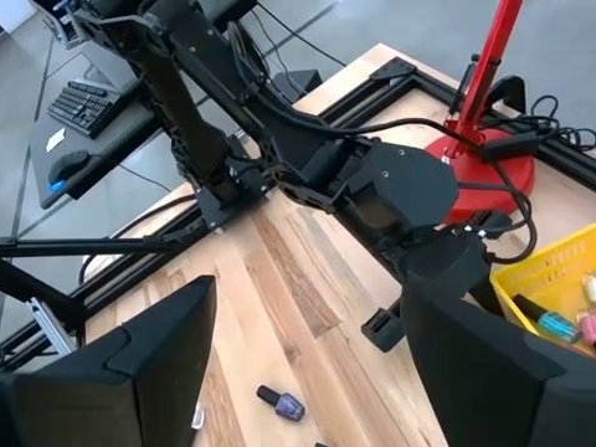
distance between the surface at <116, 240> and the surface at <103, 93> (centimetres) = 61.3
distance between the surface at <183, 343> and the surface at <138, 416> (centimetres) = 1.9
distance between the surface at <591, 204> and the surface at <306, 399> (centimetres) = 38.4
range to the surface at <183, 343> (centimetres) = 7.8
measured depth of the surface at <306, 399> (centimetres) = 46.5
